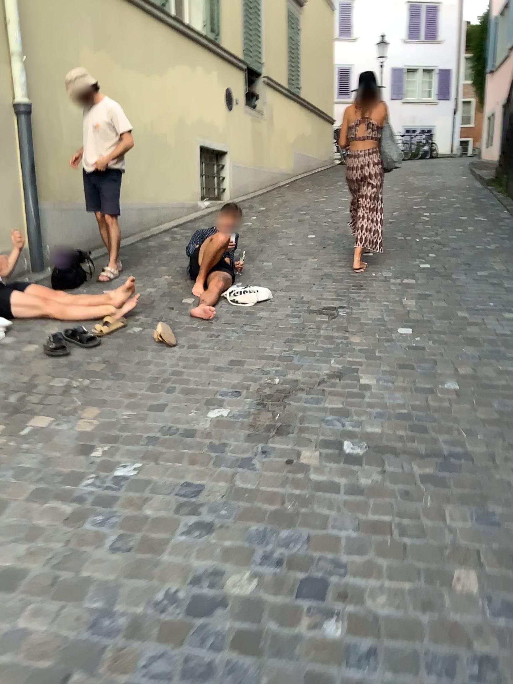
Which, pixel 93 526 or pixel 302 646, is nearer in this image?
pixel 302 646

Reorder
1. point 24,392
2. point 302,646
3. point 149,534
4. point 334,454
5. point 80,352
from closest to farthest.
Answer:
point 302,646
point 149,534
point 334,454
point 24,392
point 80,352

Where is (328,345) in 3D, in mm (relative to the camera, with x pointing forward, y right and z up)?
(3426, 442, -62)

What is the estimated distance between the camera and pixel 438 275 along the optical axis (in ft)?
15.6

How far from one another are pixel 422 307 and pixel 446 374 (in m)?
1.12

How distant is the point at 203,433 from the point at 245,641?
108 centimetres

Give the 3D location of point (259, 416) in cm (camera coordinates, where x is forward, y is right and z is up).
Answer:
(260, 2, -38)

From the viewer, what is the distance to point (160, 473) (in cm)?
219

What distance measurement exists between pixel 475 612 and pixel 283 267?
359 centimetres

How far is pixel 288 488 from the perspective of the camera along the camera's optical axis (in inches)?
82.5

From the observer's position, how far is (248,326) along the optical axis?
12.3 ft

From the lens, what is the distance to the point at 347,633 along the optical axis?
4.90 ft

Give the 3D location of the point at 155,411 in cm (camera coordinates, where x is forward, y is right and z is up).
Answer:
(265, -47, -36)

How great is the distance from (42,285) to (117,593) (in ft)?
10.2

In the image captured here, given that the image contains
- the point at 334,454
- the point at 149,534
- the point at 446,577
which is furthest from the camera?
the point at 334,454

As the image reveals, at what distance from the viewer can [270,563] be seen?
174 cm

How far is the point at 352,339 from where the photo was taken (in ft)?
11.5

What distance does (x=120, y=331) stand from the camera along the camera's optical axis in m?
3.70

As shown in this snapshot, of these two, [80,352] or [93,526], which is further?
[80,352]

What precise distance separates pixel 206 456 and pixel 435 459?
919mm

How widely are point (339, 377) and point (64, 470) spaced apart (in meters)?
1.46

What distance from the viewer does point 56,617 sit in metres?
1.55

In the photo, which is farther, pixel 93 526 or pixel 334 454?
pixel 334 454
